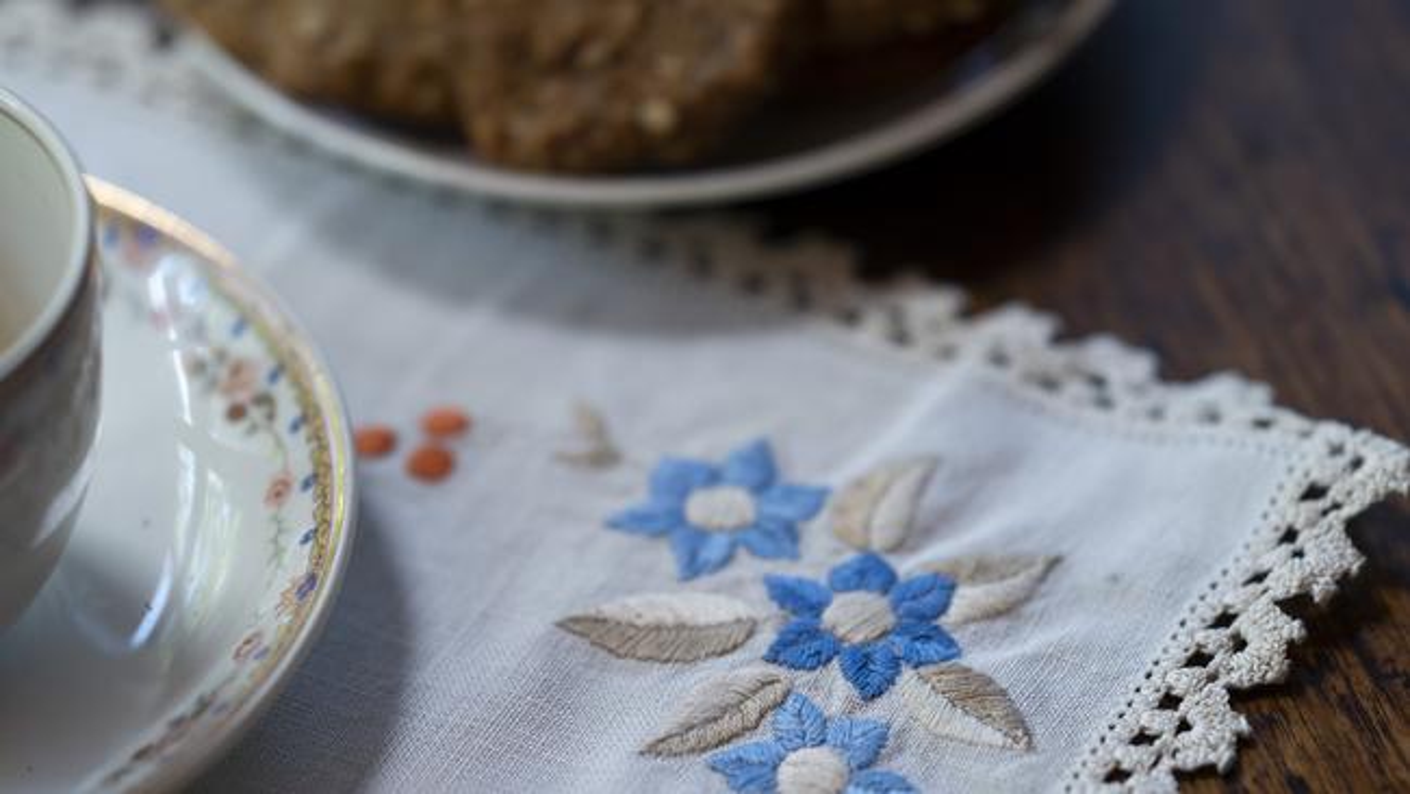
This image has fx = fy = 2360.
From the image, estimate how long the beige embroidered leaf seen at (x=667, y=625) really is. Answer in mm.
27 mm, roughly.
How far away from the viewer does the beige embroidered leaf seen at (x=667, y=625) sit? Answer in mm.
Depth: 326 mm.
